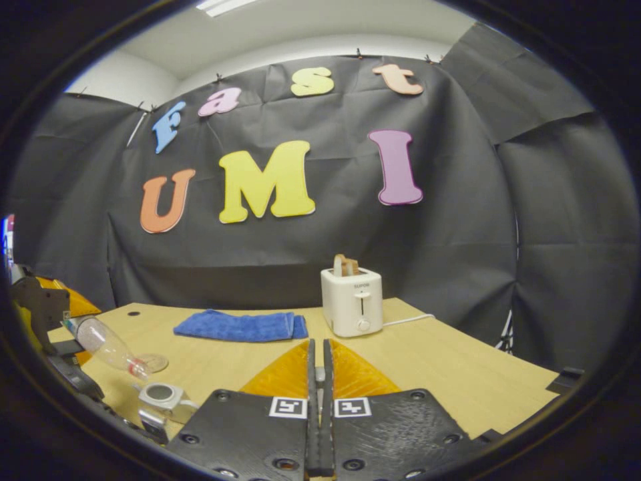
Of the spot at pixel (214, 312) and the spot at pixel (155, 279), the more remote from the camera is the spot at pixel (155, 279).
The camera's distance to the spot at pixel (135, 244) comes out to seven hundred eighty-one millimetres.
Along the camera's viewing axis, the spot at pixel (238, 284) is seven hundred seventy-one millimetres out.
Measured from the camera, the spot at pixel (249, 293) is seven hundred seventy-three millimetres away.
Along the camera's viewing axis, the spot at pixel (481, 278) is six hundred forty-five millimetres out.
